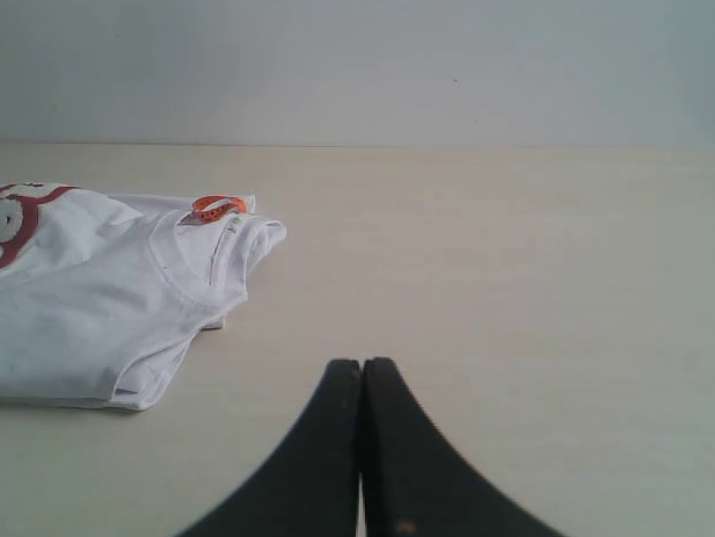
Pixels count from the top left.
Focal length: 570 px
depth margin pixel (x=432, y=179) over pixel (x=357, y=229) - 3.5 inches
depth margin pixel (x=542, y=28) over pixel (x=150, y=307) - 7.8 inches
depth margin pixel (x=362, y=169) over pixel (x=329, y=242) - 5.0 inches
